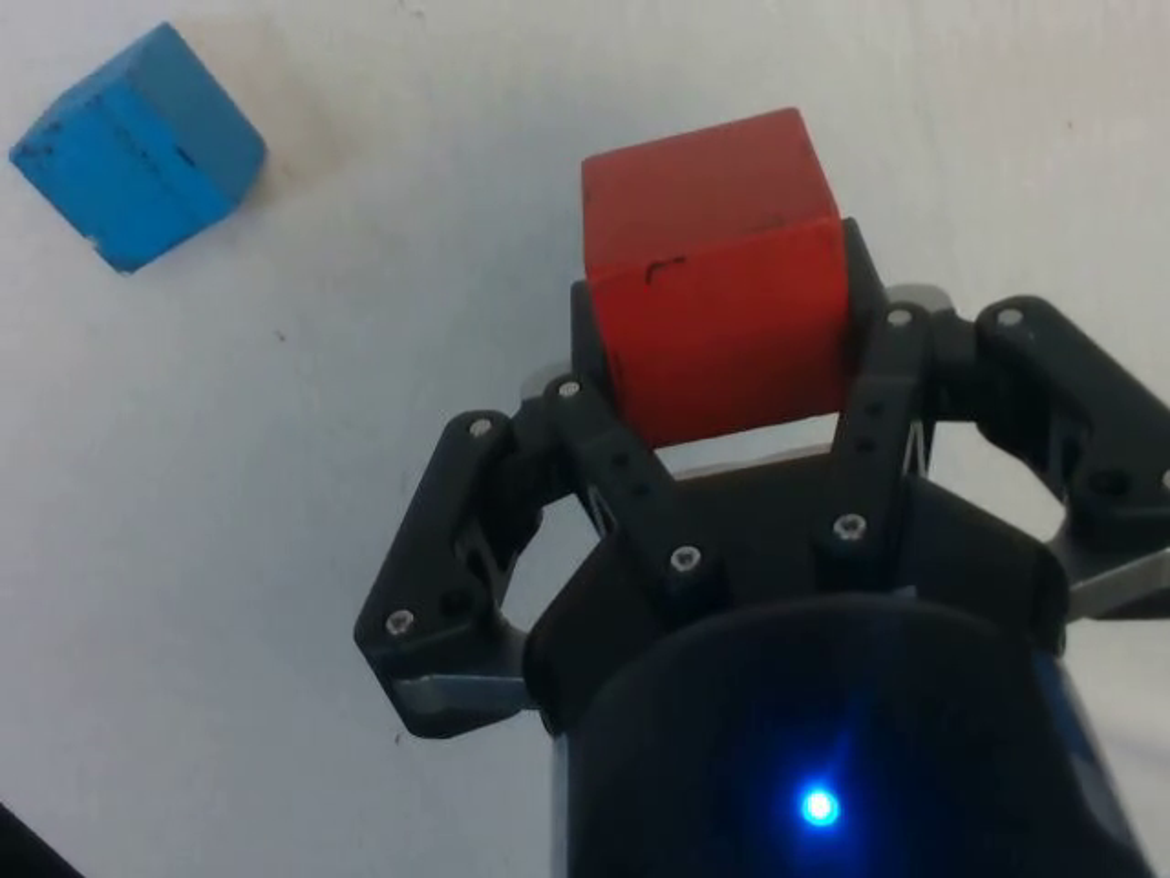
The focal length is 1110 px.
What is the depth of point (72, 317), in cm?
42.8
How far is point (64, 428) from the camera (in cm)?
46.0
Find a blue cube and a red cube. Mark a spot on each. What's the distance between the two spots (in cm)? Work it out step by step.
Blue cube: at (138, 147), depth ≈ 33.7 cm
Red cube: at (715, 266), depth ≈ 18.8 cm
Offset across the image ≈ 16.8 cm
Depth offset = 33.7 - 18.8 = 14.9 cm
Distance = √(offset across the image² + depth offset²) = √(16.8² + 14.9²) = 22.5 cm
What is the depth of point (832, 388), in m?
0.206
